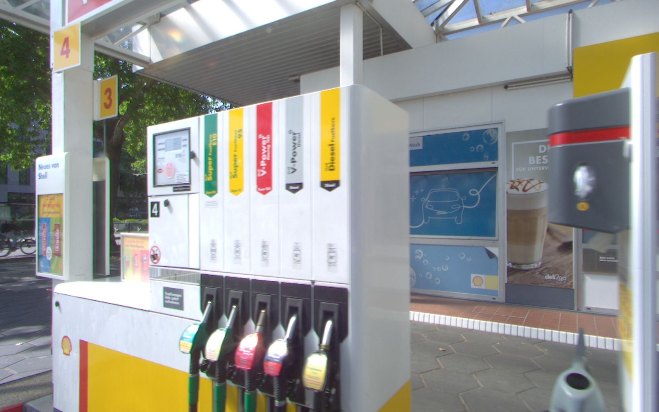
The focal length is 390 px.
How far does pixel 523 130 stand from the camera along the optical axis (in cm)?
595

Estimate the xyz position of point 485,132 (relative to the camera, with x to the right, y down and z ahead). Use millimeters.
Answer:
(2553, -1154, 6260)

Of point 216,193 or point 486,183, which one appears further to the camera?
point 486,183

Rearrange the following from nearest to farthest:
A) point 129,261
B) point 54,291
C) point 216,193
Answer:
point 216,193, point 129,261, point 54,291

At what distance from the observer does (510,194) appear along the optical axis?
6029 mm

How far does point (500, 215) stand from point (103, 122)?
5.48 m

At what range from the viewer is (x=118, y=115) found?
2.92 meters

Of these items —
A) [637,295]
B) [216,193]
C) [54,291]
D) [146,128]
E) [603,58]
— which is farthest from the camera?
[54,291]

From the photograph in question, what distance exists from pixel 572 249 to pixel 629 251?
673 mm

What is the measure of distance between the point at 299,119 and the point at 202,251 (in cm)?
1806

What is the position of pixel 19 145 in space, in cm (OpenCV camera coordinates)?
(-1633, -309, 2099)

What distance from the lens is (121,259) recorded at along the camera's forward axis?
8.62ft

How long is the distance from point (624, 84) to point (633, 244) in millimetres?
5235

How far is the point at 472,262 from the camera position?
6.33 meters

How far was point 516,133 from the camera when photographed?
6005 millimetres

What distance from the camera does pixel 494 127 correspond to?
6.18 metres

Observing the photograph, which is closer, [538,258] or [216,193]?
[216,193]

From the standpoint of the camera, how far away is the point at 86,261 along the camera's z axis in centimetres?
300

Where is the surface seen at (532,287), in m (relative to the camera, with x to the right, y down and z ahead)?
(3.10, 1.20, 5.80)

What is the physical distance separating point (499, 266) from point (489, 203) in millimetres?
995

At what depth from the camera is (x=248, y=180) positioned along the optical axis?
59.4 inches

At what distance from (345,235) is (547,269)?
5213mm

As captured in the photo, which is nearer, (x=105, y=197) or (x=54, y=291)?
(x=105, y=197)
